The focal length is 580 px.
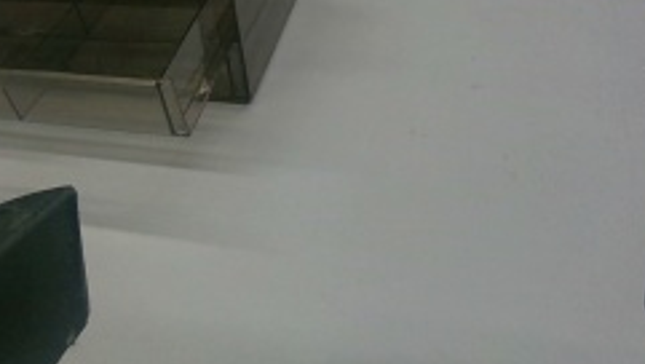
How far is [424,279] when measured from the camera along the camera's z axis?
228 millimetres

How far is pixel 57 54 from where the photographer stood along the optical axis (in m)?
0.297

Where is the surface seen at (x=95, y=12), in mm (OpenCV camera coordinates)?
(-112, -83, 281)

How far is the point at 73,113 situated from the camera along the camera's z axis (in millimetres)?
241

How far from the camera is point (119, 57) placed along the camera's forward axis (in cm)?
29.2

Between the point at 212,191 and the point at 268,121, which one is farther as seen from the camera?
the point at 268,121

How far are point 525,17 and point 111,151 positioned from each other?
0.844ft

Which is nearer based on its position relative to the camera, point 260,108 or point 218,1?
point 218,1

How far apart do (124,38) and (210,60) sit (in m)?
0.055

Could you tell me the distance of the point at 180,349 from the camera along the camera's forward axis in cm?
21.0

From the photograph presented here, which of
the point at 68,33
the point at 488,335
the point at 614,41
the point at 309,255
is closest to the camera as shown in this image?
the point at 488,335

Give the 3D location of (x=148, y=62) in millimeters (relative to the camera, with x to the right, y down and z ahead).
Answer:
(-88, -60, 290)

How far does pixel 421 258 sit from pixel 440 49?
152mm

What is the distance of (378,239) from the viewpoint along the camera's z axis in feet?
0.796

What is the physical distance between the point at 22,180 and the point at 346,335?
0.567ft

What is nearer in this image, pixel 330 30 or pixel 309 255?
pixel 309 255

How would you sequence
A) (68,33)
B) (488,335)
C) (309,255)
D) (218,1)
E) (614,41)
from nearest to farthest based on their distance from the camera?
1. (488,335)
2. (309,255)
3. (218,1)
4. (68,33)
5. (614,41)

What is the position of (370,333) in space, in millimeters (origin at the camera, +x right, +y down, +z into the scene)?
(17, 55, 212)

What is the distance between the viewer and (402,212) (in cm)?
25.2

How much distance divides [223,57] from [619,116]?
19.8 centimetres

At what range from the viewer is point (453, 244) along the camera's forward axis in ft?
0.785

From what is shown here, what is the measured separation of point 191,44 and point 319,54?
0.111 m

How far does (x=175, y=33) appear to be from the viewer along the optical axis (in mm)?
275
